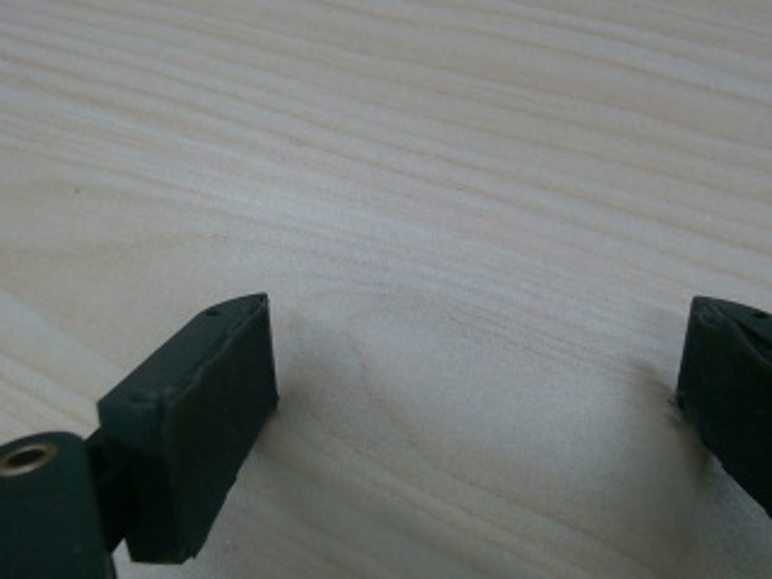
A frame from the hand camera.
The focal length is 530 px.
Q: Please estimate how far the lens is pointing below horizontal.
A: 61°
